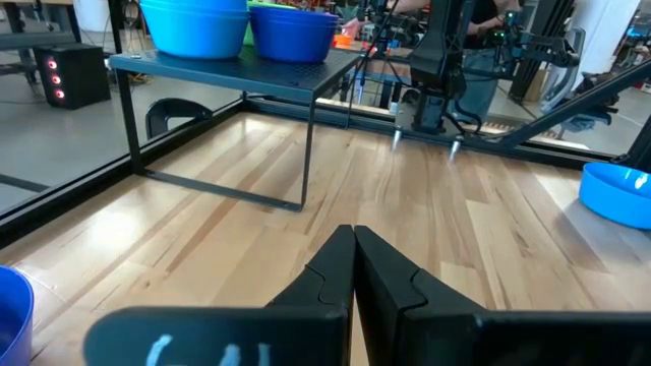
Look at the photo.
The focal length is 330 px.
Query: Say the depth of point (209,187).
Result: 393 millimetres
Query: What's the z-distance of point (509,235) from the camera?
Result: 379 millimetres
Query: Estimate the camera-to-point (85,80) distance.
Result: 2919 millimetres
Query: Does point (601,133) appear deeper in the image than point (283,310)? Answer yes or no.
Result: yes
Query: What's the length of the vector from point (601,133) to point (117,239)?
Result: 3501 millimetres
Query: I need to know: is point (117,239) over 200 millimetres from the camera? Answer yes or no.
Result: yes
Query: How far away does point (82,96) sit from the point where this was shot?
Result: 2922 millimetres
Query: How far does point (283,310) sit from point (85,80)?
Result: 3729 millimetres
